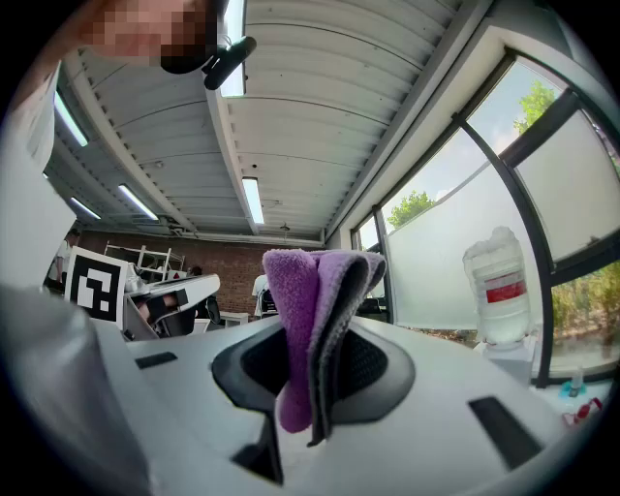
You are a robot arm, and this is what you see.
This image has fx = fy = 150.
pixel x=278, y=232 z-depth = 3.74 m
pixel x=345, y=127 z-depth = 1.34 m
pixel x=279, y=235 z-depth = 3.85 m
pixel x=331, y=233 z-depth = 3.48 m
